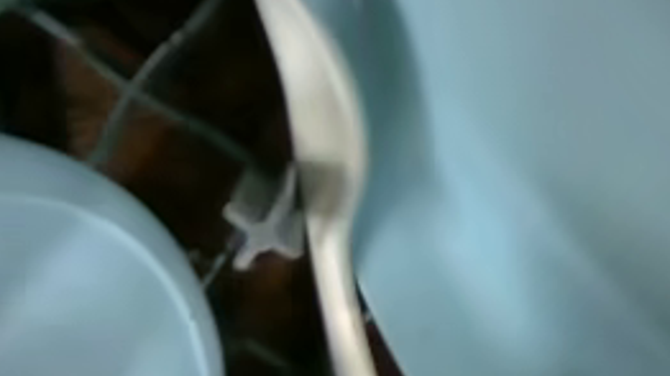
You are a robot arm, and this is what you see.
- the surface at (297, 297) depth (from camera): 8.5in
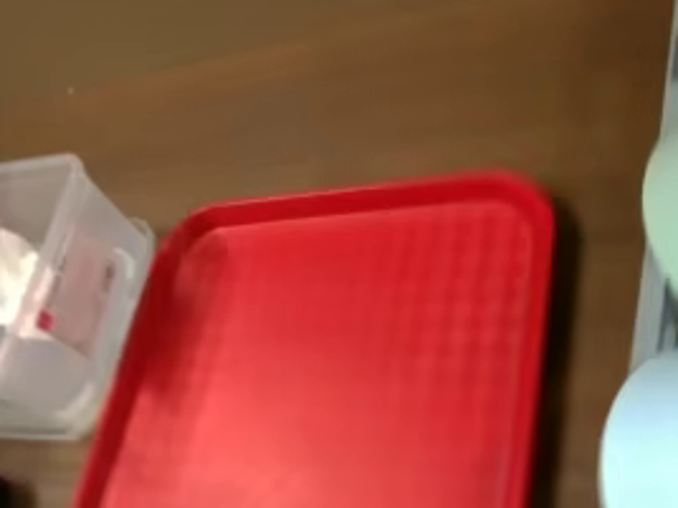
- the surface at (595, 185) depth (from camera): 19.7in
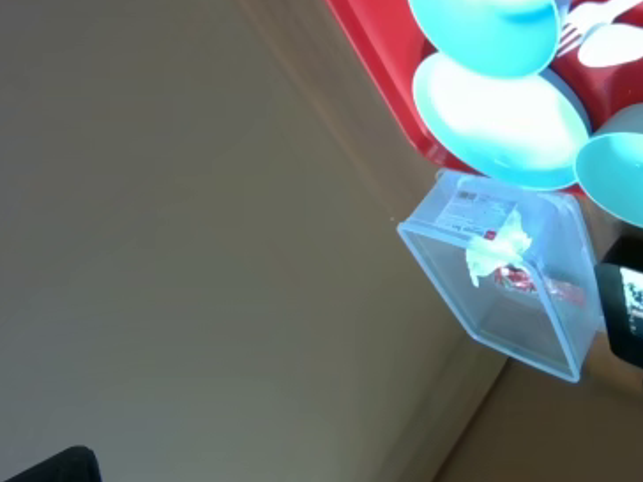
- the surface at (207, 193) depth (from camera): 27.8in
